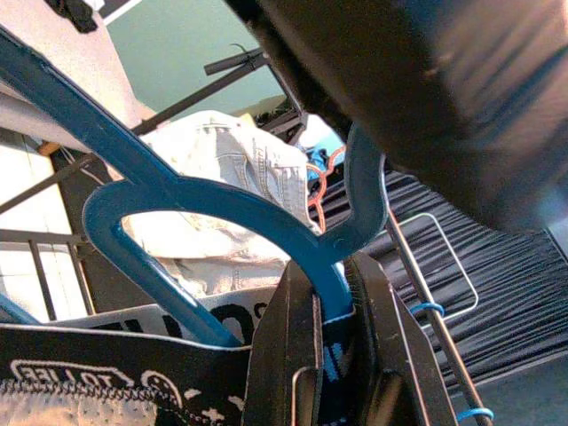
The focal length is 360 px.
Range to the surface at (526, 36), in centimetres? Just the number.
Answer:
6.9
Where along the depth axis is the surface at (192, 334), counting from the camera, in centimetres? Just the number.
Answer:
9.4
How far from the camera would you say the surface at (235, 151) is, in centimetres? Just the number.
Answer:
49.1
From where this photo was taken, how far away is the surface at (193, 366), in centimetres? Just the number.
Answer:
9.3
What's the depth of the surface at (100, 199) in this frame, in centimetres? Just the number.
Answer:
7.4
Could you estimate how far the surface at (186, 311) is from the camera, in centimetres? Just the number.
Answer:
9.2
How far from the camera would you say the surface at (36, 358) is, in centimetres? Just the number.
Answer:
10.9
